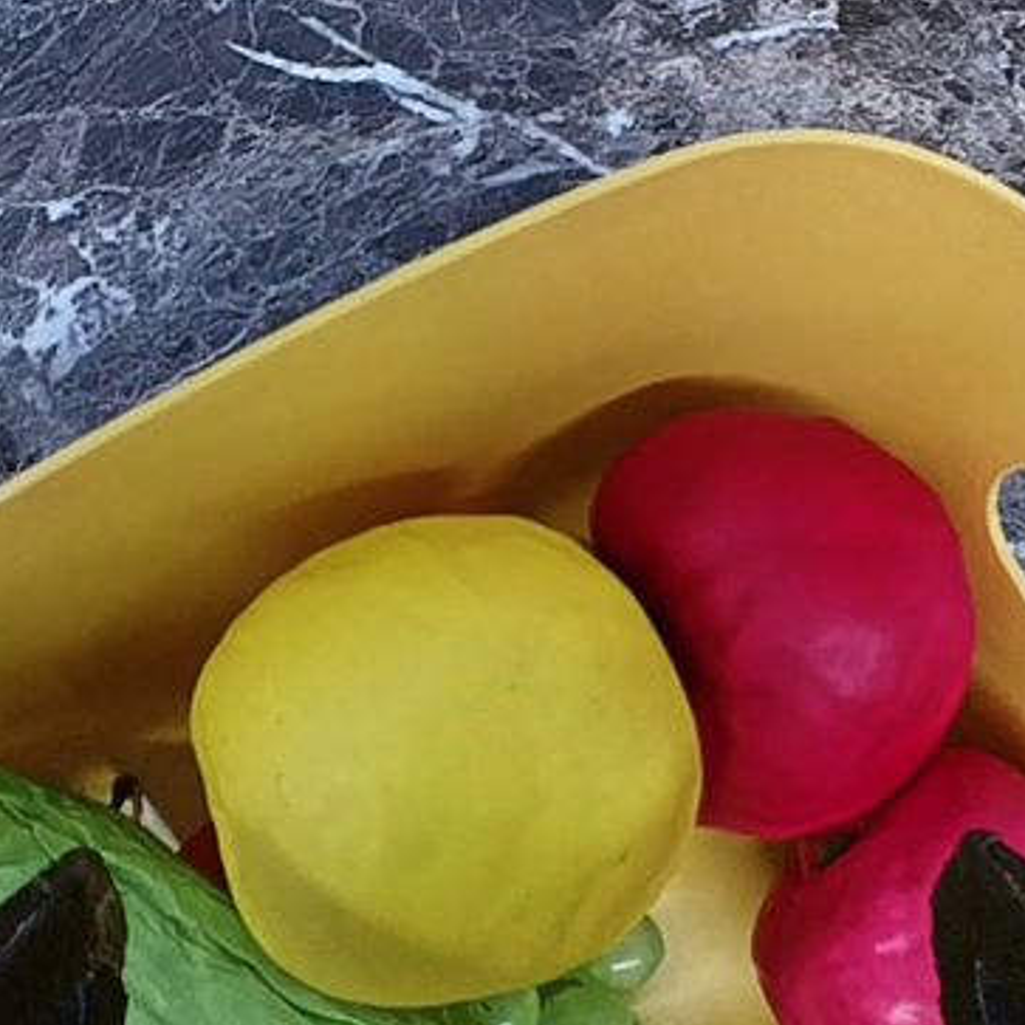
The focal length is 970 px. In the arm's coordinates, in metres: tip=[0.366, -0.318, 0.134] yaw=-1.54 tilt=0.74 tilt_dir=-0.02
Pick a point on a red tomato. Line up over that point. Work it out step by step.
Red tomato: pixel (794, 563)
Going straight down, the gripper lands at: (525, 878)
Offset right in the image ~ 0.043 m
Offset up in the image ~ 0.043 m
Image right, in the arm's axes = (cos(yaw), sin(yaw)) = (cos(-1.54), sin(-1.54)) = (0.031, -1.000)
Image up, in the arm's axes = (-sin(yaw), cos(yaw)) = (1.000, 0.031)
Move = offset right * image right + offset up * image up = 0.043 * (0.031, -1.000) + 0.043 * (1.000, 0.031) = (0.044, -0.042) m
Target = tip + move = (0.366, -0.318) + (0.044, -0.042) = (0.410, -0.360) m
Distance to move = sqrt(0.044**2 + (-0.042)**2) = 0.061 m
Lined up before the move (within 0.02 m)? 0.061 >= 0.02, so no
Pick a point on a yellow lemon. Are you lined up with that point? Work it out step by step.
Yellow lemon: pixel (441, 729)
Going straight down, the gripper lands at: (525, 878)
Offset right in the image ~ -0.009 m
Offset up in the image ~ 0.019 m
Image right, in the arm's axes = (cos(yaw), sin(yaw)) = (cos(-1.54), sin(-1.54)) = (0.031, -1.000)
Image up, in the arm's axes = (-sin(yaw), cos(yaw)) = (1.000, 0.031)
Move = offset right * image right + offset up * image up = -0.009 * (0.031, -1.000) + 0.019 * (1.000, 0.031) = (0.019, 0.010) m
Target = tip + move = (0.366, -0.318) + (0.019, 0.010) = (0.385, -0.308) m
Distance to move = sqrt(0.019**2 + 0.010**2) = 0.021 m
Lined up (within 0.02 m)? 0.021 >= 0.02, so no
